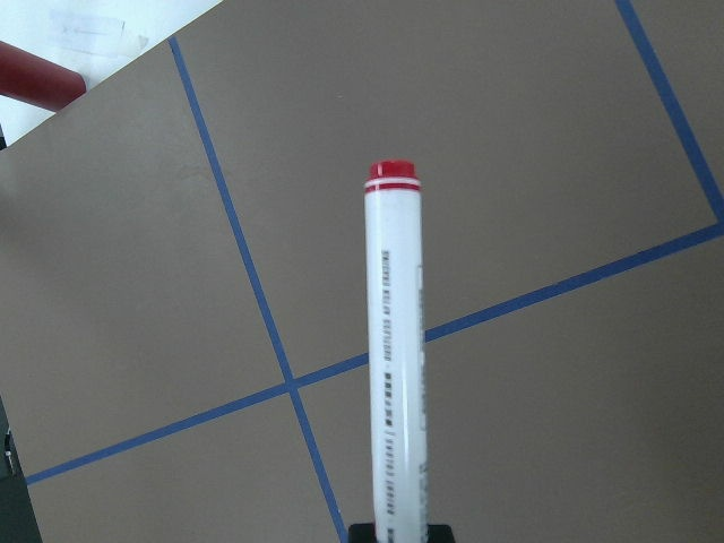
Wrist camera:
farther target (the surface at column 66, row 161, the surface at column 307, row 59) - The surface at column 66, row 161
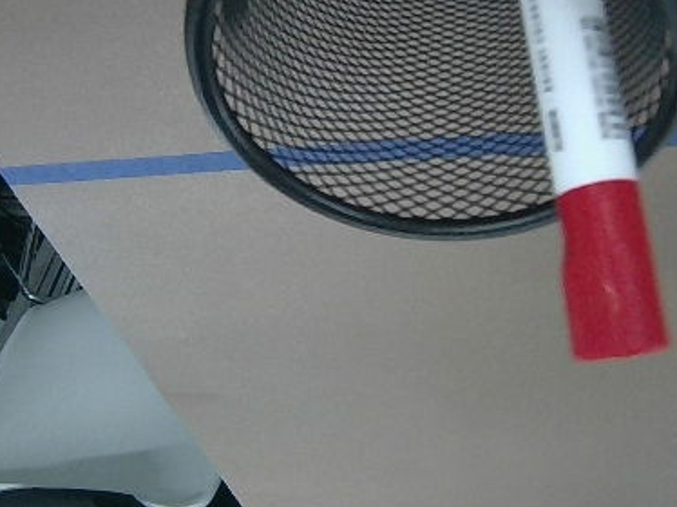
farther target (the surface at column 297, row 102, the surface at column 630, row 325) - The surface at column 297, row 102
